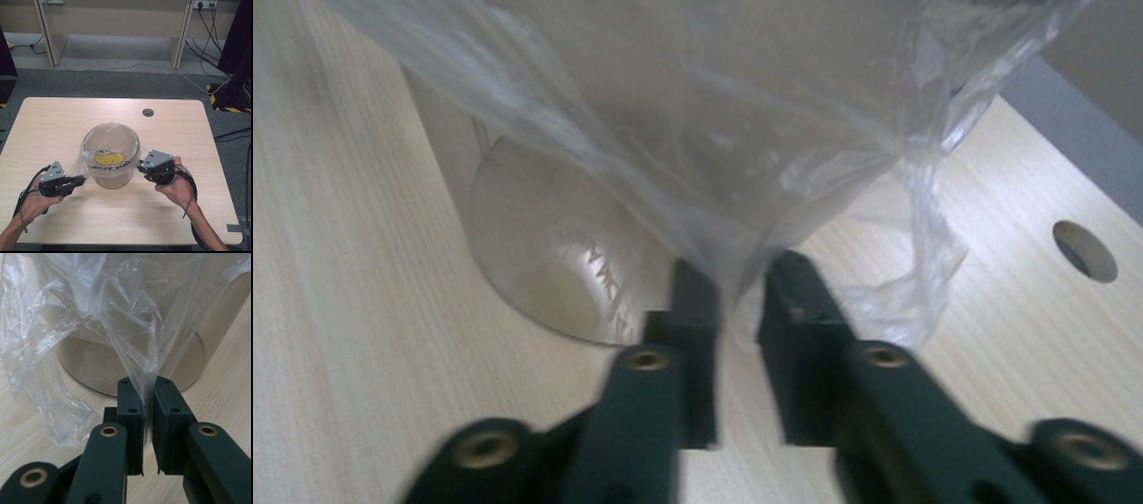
I'd like the distance from the camera to the container at <536, 253>. Use millimetres. Just the number.
169
Can you tell if the point at <1110, 277> is more than 200 mm away from the camera? (Y/N)
Y
Tell me the distance between the camera and the point at <415, 256>. Use millimetres. Just the number.
180
The point at <1116, 181> or the point at <929, 459>: which one is farther away from the camera?
point at <1116, 181>
Camera distance of the point at <342, 206>? Use millimetres. Just the number.
182
